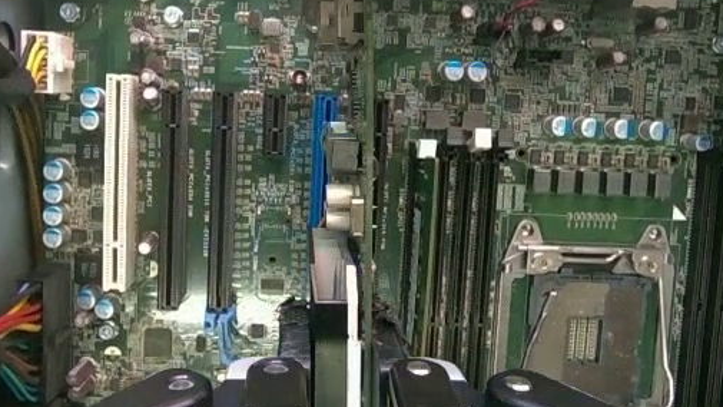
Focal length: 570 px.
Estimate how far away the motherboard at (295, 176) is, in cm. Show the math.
Actual size ≈ 26.9 cm
Edge pixels: (46, 167), (692, 192)
Size in the image = sqrt((692 - 46)^2 + (192 - 167)^2) = 646 px
Depth = focal length * actual size / size in the image = 570 * 26.9 / 646 = 23.7 cm
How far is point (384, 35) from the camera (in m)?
0.231
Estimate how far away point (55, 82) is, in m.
0.211
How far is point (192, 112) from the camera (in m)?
0.231
